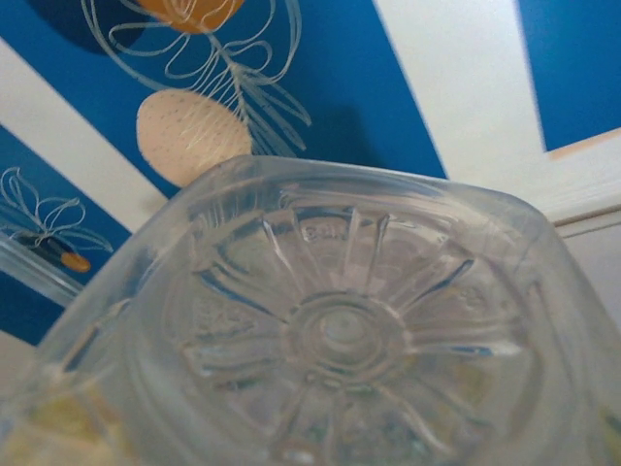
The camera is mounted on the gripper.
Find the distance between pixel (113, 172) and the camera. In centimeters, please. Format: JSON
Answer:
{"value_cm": 60.1}
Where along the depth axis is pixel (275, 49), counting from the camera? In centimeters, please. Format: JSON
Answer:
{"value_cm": 44.2}
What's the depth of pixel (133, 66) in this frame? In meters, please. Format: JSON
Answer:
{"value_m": 0.474}
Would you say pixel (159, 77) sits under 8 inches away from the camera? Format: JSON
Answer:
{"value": false}
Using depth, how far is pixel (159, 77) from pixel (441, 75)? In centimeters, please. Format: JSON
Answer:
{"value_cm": 34.7}
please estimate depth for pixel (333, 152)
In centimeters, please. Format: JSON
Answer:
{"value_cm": 53.5}
